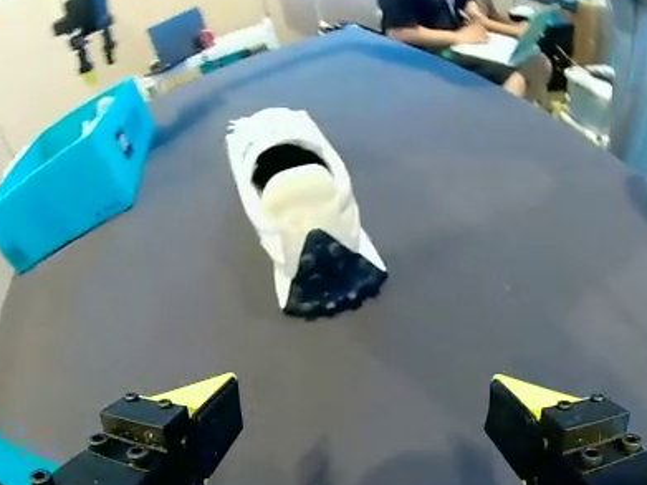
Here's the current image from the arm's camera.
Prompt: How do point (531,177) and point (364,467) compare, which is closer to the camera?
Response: Point (364,467), it seems.

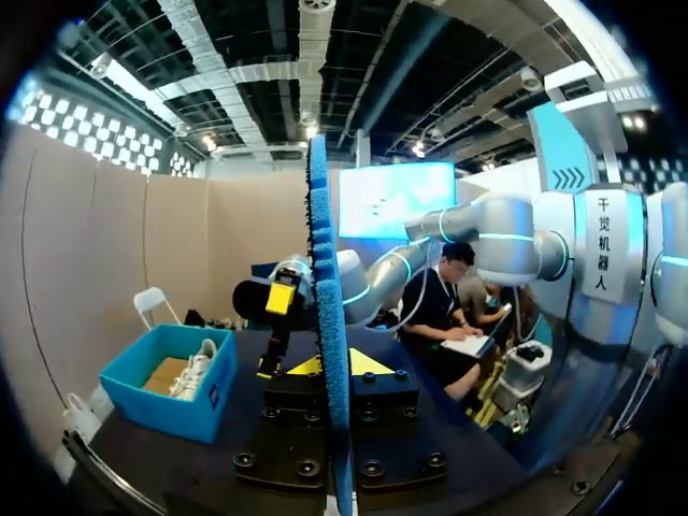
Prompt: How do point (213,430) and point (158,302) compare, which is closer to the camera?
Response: Point (213,430), it seems.

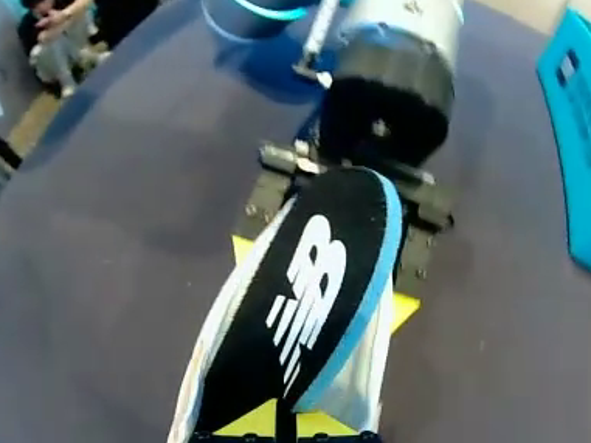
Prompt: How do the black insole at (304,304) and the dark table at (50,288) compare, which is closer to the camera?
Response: The black insole, it seems.

